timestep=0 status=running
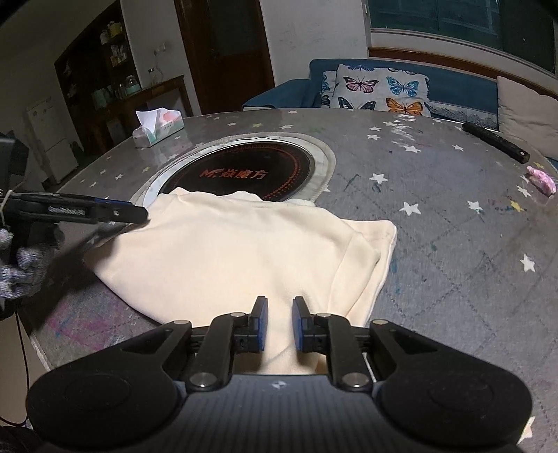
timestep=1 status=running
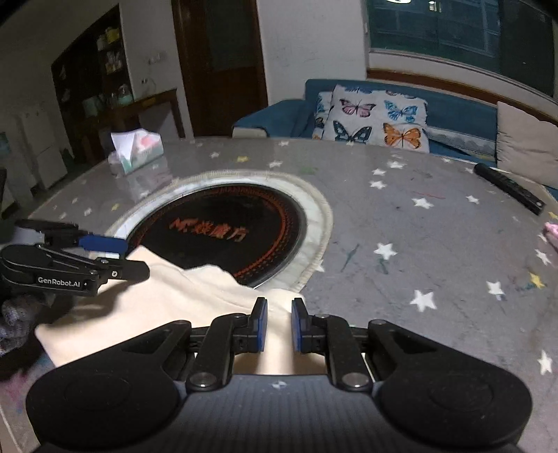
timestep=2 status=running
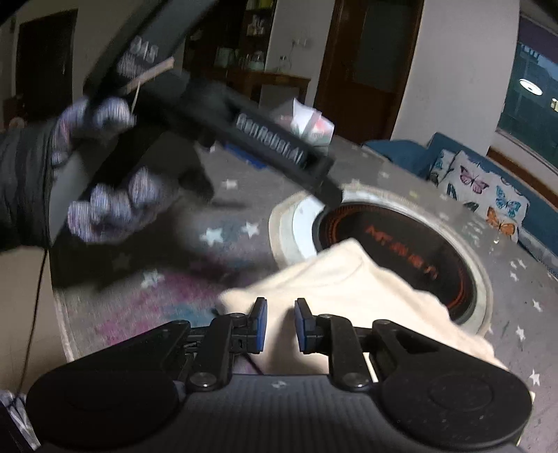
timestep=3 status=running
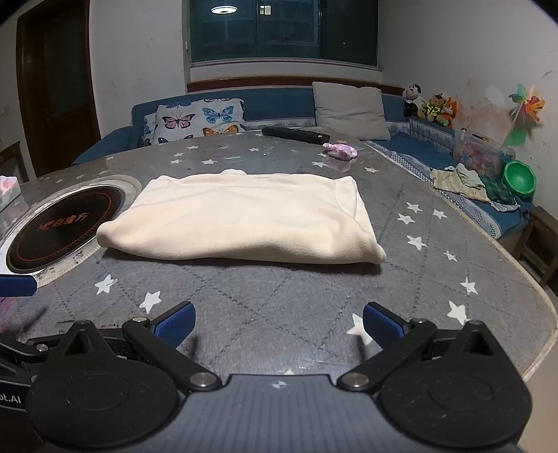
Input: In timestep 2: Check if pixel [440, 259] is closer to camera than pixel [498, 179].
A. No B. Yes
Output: B.
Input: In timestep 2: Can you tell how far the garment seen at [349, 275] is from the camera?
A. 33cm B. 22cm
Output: B.
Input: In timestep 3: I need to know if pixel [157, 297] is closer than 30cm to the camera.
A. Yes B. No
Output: A.
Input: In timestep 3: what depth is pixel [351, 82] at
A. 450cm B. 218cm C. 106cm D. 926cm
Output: B.
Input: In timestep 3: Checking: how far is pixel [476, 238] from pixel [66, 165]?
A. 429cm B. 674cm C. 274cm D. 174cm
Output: C.
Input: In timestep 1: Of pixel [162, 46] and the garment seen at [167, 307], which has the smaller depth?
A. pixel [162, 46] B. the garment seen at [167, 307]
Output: B.
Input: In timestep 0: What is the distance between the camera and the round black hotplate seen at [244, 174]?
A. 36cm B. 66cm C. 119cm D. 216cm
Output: A.
